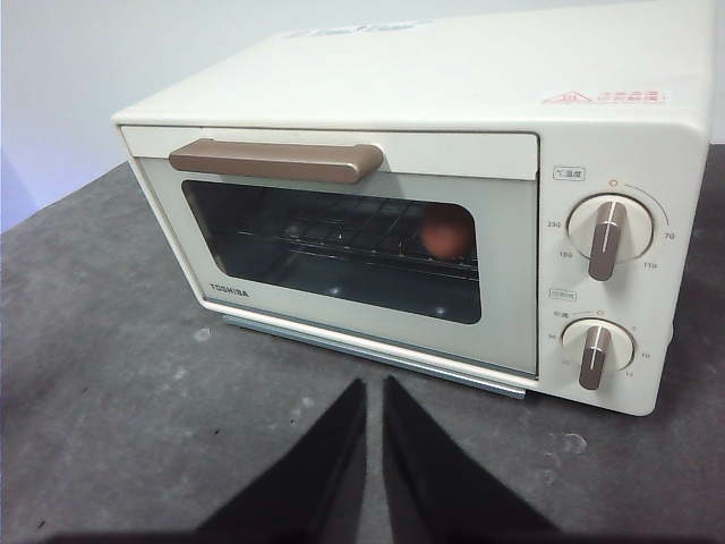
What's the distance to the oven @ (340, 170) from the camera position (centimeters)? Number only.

25.8

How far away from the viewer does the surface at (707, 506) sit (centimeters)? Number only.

27.6

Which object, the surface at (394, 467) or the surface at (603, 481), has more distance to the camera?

surface at (603, 481)

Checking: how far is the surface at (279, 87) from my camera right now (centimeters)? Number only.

33.9

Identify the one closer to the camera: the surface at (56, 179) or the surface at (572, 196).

surface at (572, 196)

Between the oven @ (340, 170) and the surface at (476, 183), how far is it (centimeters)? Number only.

6.9

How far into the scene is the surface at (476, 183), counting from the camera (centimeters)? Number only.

25.7

